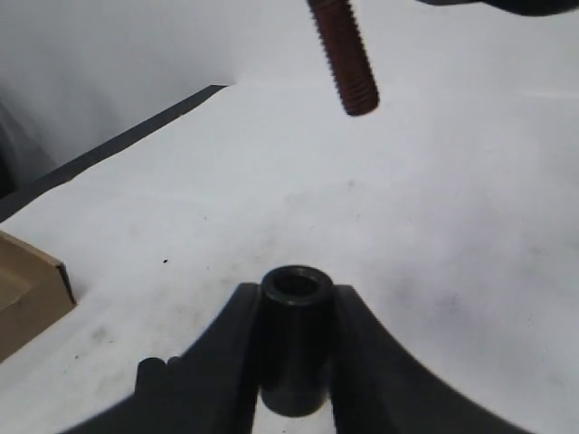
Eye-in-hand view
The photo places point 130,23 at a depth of 88.6 cm.
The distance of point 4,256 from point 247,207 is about 22.2 cm.
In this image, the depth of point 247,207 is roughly 44.0 cm.
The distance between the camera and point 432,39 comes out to 66.1 cm.
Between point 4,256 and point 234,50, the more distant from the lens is point 234,50.
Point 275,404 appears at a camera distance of 11.2 cm.
